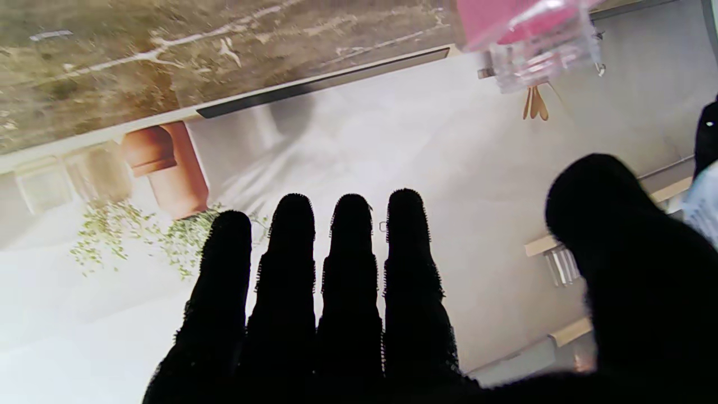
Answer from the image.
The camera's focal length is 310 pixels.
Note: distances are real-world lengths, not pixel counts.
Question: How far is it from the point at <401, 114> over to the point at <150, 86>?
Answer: 422 mm

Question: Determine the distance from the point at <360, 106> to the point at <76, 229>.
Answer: 525 mm

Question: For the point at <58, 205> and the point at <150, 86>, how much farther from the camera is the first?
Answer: 146 mm

